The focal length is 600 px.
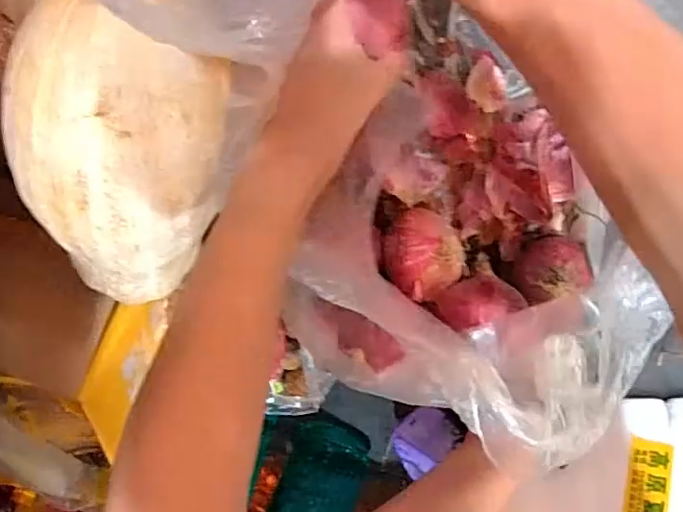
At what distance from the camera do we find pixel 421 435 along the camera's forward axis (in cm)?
77.2

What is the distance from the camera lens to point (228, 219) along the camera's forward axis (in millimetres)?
319

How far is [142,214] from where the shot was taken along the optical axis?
0.34 m

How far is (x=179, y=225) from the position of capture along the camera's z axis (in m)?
0.37

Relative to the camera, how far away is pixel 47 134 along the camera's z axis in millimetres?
290

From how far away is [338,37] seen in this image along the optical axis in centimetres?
35.0
